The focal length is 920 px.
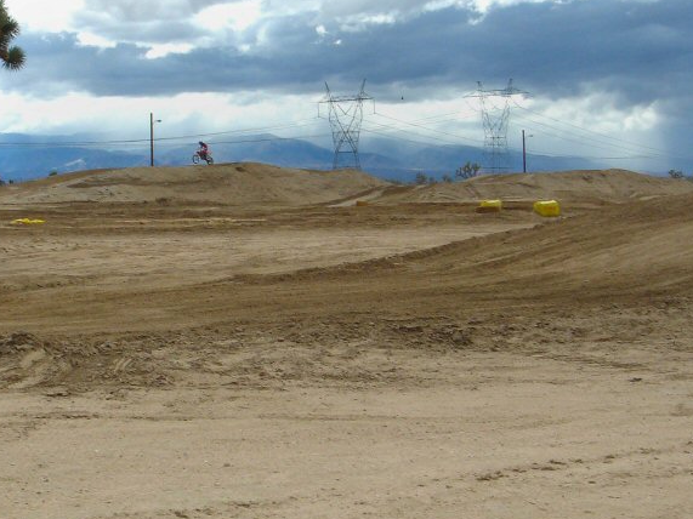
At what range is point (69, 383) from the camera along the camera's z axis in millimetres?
7744

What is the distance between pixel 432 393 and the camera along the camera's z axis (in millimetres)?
7659

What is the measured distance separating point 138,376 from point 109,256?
33.8ft

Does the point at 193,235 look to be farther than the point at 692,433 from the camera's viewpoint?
Yes

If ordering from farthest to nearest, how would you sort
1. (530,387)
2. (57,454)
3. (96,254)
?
(96,254) > (530,387) > (57,454)

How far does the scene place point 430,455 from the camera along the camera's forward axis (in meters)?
6.12

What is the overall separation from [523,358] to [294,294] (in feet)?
14.6

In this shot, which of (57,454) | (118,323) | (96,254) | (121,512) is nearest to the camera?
(121,512)

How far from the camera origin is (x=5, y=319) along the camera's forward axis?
1091cm

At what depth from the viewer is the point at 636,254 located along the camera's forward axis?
14.5 metres

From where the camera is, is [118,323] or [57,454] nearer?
[57,454]

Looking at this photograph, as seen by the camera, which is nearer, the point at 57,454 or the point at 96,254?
the point at 57,454

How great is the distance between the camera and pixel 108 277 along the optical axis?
49.3 ft

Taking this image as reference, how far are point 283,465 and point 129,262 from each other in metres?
11.7

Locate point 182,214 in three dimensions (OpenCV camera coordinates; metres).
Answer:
(-5.97, -1.65, 33.05)

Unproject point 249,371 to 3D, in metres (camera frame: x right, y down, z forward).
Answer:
(-0.87, 1.01, 8.17)

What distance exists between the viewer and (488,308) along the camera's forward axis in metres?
11.2

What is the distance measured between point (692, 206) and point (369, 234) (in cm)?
810

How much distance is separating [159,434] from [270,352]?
8.03 feet

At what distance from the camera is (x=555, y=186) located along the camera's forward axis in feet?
167

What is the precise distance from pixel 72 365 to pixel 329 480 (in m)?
3.60

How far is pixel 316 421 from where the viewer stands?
6.84 m

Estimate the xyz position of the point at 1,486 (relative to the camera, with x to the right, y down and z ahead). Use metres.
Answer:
(-2.13, 1.41, 5.48)
